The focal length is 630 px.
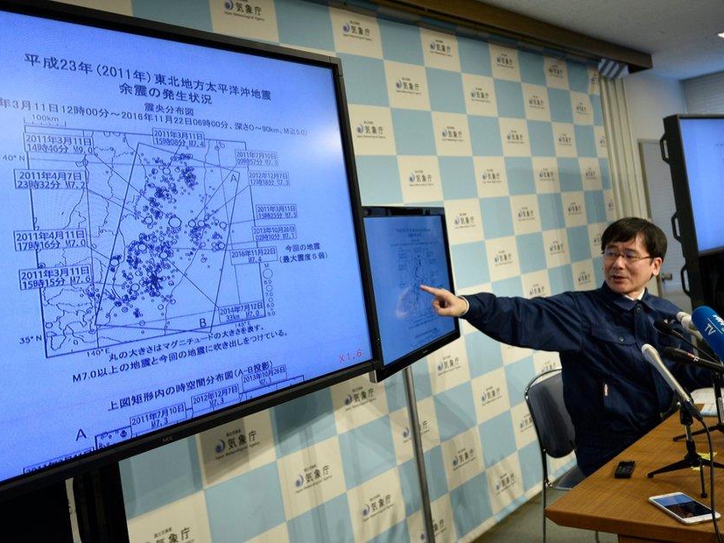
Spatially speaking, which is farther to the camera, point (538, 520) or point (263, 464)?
point (538, 520)

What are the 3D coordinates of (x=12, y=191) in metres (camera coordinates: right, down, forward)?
(-0.56, -0.13, 1.04)

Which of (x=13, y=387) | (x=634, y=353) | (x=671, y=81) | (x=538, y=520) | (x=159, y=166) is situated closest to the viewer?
(x=13, y=387)

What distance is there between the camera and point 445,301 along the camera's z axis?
2.08m

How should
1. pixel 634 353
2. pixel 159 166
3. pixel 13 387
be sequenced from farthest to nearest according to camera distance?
pixel 634 353
pixel 159 166
pixel 13 387

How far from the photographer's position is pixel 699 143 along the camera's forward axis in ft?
12.5

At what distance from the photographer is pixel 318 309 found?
1.55m

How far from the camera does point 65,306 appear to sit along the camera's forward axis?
1080mm

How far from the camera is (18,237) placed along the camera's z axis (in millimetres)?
1040

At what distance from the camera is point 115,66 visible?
1217mm

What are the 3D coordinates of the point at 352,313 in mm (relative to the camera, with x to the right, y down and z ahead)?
(-25, 109, 1659)

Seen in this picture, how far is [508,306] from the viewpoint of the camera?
2196 millimetres

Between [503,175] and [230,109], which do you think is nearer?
[230,109]

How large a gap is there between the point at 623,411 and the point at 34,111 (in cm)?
205

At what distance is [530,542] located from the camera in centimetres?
309

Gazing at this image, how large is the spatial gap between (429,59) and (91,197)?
8.47ft

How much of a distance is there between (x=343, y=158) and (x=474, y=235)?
76.1 inches

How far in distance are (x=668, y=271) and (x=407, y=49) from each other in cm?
370

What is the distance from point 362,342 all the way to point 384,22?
6.70 feet

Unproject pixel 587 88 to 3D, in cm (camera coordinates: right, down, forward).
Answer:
(172, -139, 476)

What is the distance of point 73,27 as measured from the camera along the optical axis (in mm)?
1161

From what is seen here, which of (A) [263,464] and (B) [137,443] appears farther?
(A) [263,464]

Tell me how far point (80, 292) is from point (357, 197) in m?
0.79
